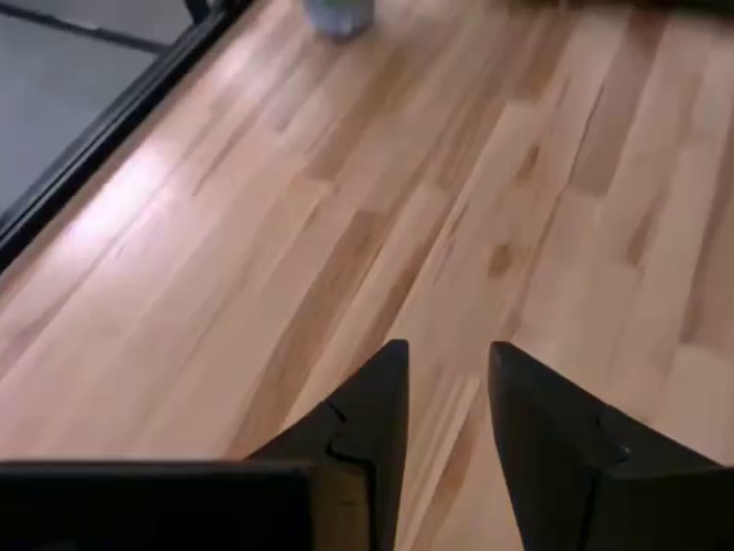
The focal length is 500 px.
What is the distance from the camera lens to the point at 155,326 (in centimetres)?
45.8

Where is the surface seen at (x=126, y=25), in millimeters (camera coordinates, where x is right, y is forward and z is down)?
(-1022, 2208, -1068)

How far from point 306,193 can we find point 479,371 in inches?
9.59

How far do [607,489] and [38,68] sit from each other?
2674 millimetres

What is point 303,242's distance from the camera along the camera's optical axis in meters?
0.47

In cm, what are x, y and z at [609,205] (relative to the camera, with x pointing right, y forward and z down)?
(21.2, 41.5, -6.1)

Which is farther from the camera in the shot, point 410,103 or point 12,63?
point 12,63

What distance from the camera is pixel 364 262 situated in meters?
0.44

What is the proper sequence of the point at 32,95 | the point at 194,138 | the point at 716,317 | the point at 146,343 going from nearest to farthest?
the point at 716,317
the point at 146,343
the point at 194,138
the point at 32,95

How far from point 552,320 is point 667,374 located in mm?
89

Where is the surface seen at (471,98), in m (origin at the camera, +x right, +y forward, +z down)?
(0.111, 0.513, -0.186)

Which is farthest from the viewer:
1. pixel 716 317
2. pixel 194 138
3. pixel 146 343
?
pixel 194 138

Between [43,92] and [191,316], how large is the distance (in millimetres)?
2115

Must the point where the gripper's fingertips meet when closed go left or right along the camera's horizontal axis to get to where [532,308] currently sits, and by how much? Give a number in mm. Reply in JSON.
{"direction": "right", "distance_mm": 113}

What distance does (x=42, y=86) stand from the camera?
6.904ft

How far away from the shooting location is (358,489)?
51 millimetres

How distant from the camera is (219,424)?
0.40m

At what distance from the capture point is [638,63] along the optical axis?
49.0 cm

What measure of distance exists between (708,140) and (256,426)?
47.0 centimetres

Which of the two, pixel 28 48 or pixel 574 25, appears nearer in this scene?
pixel 574 25

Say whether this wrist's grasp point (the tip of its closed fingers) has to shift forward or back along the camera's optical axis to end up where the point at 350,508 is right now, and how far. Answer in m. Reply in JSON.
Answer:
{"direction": "back", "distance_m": 0.062}

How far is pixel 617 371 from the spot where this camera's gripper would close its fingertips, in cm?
29.6

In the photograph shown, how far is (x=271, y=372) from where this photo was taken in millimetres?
411

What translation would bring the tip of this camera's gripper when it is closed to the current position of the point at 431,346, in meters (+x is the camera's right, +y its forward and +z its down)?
(0.032, 0.282, 0.036)

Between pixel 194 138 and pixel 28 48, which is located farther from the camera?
pixel 28 48

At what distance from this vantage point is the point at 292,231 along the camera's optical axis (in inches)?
18.75

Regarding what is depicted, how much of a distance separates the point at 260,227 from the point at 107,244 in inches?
6.37
